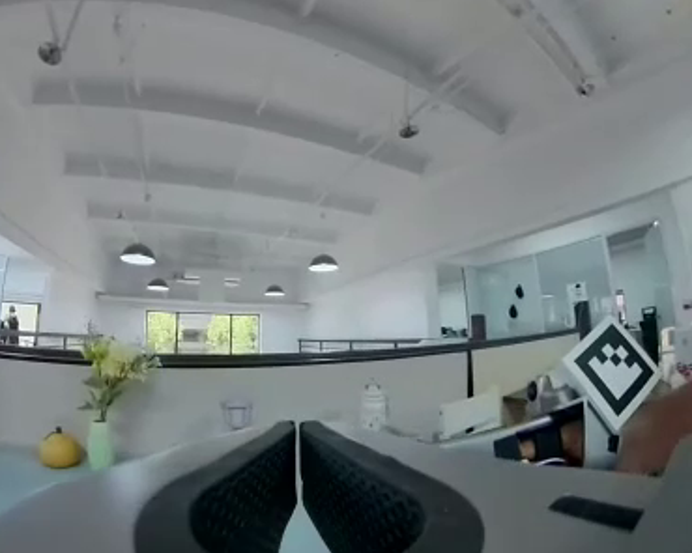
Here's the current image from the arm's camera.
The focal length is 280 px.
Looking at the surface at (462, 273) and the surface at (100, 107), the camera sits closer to the surface at (100, 107).
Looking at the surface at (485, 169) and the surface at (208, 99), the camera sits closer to the surface at (208, 99).
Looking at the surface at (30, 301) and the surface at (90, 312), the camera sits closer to the surface at (30, 301).
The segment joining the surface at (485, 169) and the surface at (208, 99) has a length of 3.79 m.
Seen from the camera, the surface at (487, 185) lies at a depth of 3.82 m.
